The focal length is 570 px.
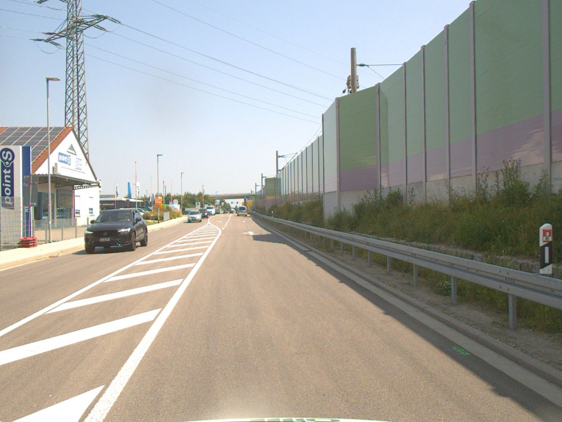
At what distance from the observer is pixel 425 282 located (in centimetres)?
1183

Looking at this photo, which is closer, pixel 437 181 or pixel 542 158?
pixel 542 158

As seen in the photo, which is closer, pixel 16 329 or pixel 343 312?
pixel 16 329

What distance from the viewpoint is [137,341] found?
258 inches

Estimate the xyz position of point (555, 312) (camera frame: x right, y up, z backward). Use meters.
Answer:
(3.57, -1.26, -7.48)

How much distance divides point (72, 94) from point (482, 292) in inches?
2552

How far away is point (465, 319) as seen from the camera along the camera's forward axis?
7932mm

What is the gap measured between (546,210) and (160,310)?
268 inches

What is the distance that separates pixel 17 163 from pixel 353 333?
2399cm

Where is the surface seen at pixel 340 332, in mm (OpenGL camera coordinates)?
(750, -1468, -7210)

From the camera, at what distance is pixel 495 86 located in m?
14.8

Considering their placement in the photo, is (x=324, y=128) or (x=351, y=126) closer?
(x=351, y=126)

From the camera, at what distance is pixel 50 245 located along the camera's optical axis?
2494 cm

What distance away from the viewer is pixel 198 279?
1233 centimetres

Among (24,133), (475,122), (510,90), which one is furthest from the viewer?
(24,133)

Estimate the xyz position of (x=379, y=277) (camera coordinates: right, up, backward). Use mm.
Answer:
(2174, -1412, -12649)

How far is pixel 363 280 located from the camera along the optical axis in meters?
12.7

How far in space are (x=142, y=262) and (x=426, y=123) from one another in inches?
422

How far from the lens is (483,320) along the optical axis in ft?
25.8

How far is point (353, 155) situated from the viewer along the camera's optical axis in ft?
91.6

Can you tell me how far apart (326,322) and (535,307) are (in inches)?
117

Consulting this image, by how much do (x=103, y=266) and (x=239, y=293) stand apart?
704cm

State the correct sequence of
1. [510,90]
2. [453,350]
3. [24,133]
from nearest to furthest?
[453,350] < [510,90] < [24,133]
